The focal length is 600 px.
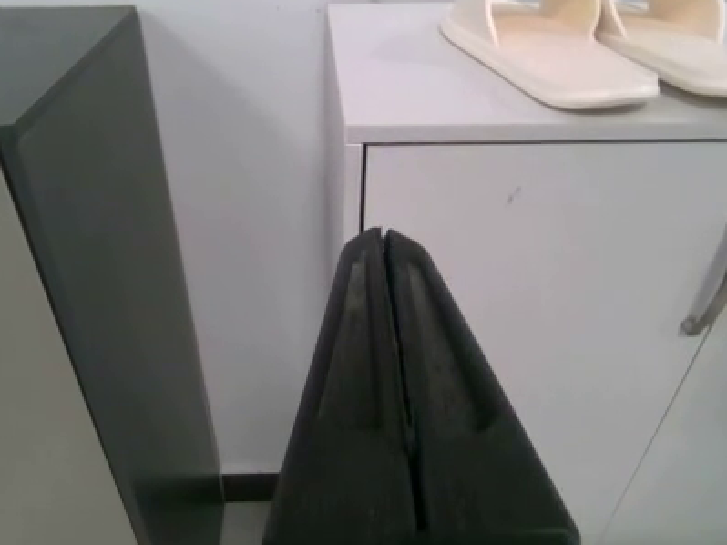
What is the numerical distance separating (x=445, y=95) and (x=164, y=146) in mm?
341

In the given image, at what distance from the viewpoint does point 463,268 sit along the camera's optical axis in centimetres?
37.3

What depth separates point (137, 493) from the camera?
0.516m

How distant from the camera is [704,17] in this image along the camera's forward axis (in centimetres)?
41.4

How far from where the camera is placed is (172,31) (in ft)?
1.730

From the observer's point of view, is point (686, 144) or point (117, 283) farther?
point (117, 283)

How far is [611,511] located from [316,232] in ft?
1.301

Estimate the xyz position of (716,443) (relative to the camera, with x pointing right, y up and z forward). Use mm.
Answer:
(291, -141, 500)

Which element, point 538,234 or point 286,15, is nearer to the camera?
point 538,234

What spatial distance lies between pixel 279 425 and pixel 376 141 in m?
0.604

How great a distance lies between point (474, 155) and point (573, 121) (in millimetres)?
55

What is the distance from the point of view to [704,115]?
0.334 metres

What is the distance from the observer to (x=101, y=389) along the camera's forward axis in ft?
1.428

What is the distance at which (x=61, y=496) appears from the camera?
1.572 feet

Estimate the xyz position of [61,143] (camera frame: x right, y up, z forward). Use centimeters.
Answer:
(-19.2, 8.2, 36.7)

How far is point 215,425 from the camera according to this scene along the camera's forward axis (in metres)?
0.834

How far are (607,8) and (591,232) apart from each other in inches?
6.20

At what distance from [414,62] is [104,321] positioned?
29.3cm

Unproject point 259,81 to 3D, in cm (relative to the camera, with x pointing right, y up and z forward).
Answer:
(-9.9, 18.0, 55.8)

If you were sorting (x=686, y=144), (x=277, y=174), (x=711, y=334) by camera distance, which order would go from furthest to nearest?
(x=277, y=174) > (x=711, y=334) > (x=686, y=144)

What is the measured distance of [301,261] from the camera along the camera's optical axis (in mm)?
677

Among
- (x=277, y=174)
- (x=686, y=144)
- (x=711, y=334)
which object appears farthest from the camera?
(x=277, y=174)
